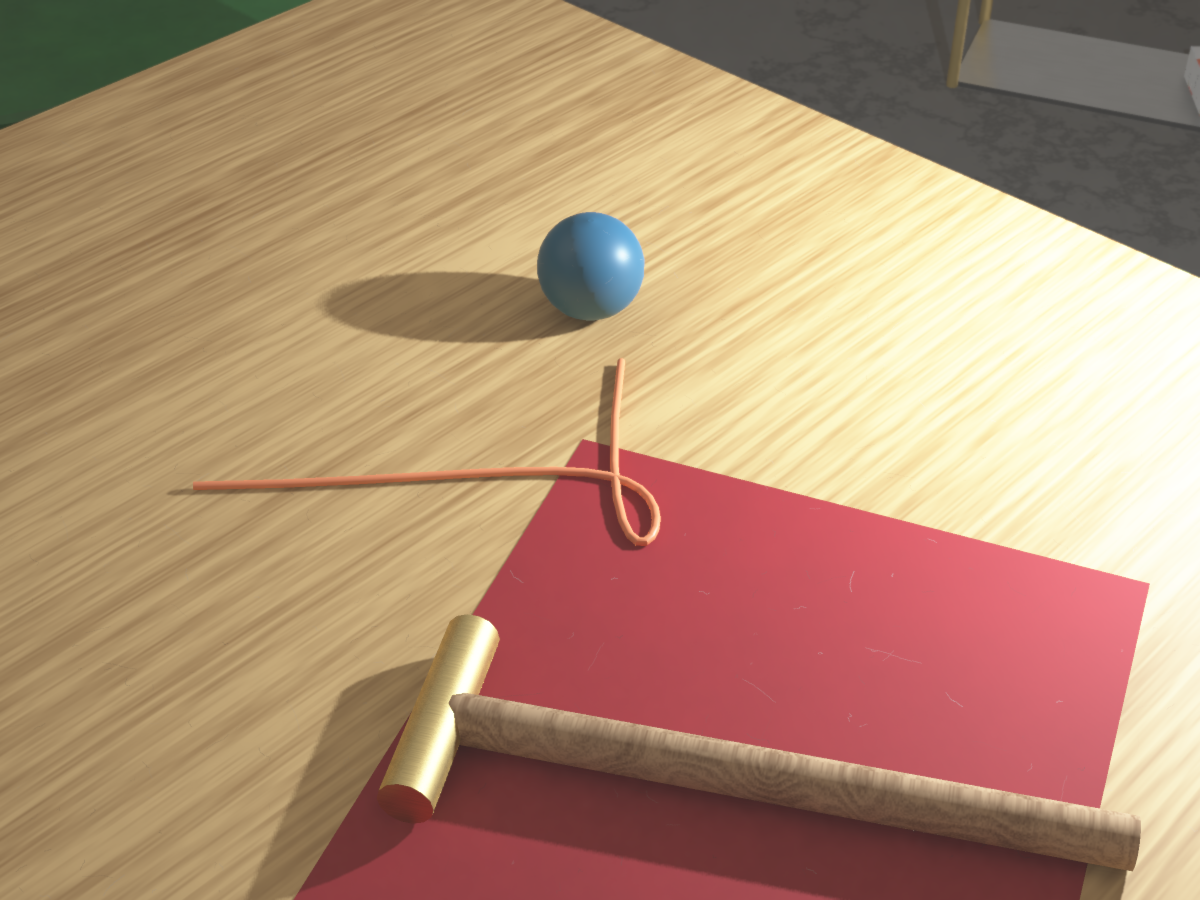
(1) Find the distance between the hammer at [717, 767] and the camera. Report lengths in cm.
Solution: 81.8
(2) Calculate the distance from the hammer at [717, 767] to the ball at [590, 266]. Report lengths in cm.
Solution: 36.8
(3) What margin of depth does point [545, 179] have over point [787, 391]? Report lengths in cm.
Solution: 18.3
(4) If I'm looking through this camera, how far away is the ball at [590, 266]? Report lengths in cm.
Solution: 107.7
